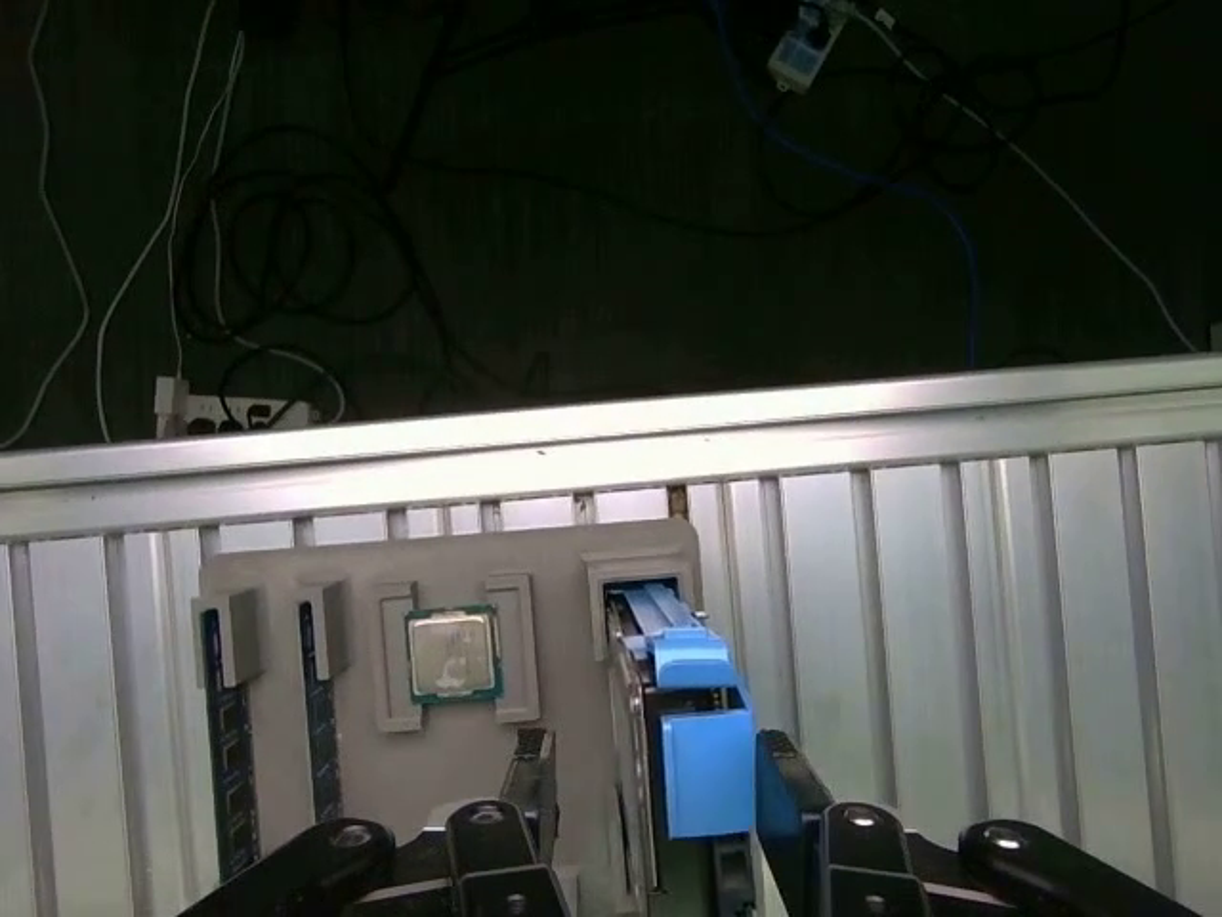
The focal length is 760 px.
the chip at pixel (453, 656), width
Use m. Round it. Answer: 0.04
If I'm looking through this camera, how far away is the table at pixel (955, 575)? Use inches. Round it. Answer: 13
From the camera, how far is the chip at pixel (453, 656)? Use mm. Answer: 300
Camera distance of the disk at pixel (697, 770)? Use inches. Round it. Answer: 6
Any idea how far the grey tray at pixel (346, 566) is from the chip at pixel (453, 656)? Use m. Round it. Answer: 0.06
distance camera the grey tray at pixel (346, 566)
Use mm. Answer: 312
